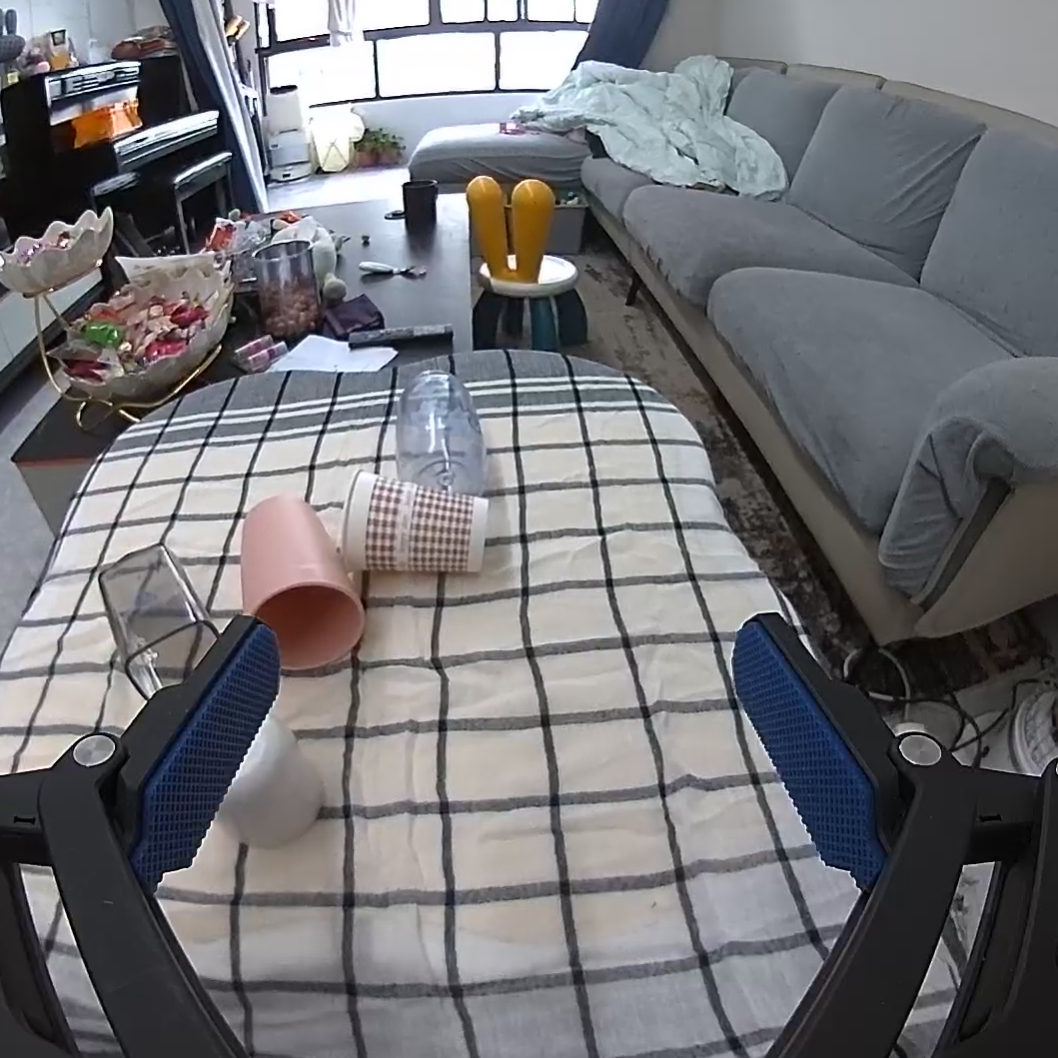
Poking the pink cup located at column 294, row 575 so it moves away from the image's vertical centre line: right or left side? Right.
If you spun the picture half a turn, which of the white cup located at column 277, row 791 or the pink cup located at column 294, row 575 would sit higher in the frame? The white cup.
Would lifting the white cup located at column 277, row 791 straight up in the picture leave it on the left side of the image? Yes.
Suppose two grippers wait at opposite side edges of the image. Which one, right or left, has the shorter reach to the white cup located at column 277, row 791? Left.
In the OpenGL convention, where the camera looks down the negative z axis, which object has a z value nearer to zero, the white cup located at column 277, row 791 or the brown-checked paper cup located at column 399, row 526? The white cup.
